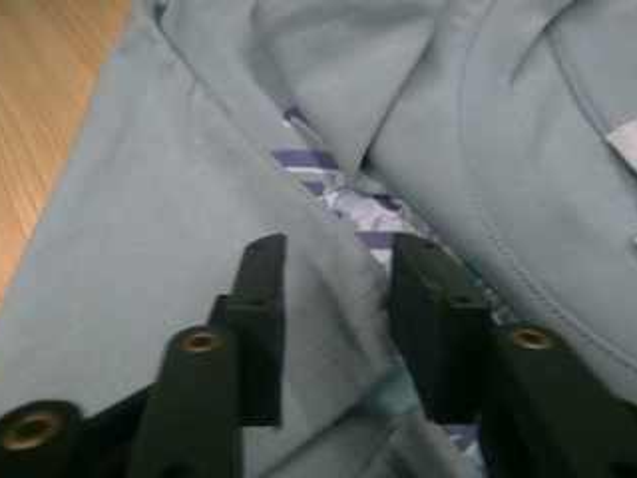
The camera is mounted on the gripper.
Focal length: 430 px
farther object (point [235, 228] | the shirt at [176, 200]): The shirt at [176, 200].
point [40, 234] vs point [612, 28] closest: Point [40, 234].
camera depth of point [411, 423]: 87 mm.
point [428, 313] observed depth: 74 mm.
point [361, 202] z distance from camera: 127 mm.
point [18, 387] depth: 91 mm.
